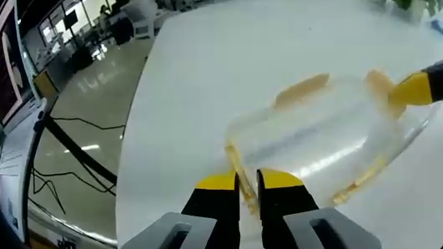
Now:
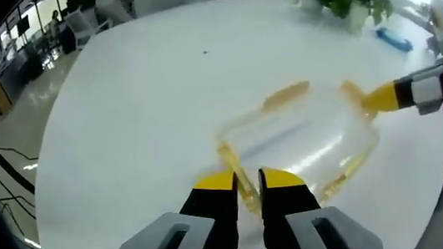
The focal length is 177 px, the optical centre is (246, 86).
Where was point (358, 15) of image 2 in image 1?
[417, 7]
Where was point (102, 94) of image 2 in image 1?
[214, 58]
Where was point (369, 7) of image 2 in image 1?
[425, 1]
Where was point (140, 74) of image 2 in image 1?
[255, 43]
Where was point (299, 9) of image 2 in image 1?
[365, 1]
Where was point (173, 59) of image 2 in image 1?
[283, 32]
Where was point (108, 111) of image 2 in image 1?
[231, 71]
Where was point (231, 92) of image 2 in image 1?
[347, 57]
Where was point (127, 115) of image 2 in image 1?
[258, 72]
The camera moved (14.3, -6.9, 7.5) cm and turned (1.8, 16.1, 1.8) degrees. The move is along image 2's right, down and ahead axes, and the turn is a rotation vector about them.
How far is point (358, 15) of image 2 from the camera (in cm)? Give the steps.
Match in image 1: (417, 7)
Lens distortion: too large to triangulate
Depth: about 51.5 cm
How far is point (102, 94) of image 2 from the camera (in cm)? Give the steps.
Match in image 1: (214, 58)
Lens distortion: too large to triangulate
Depth: about 31.2 cm
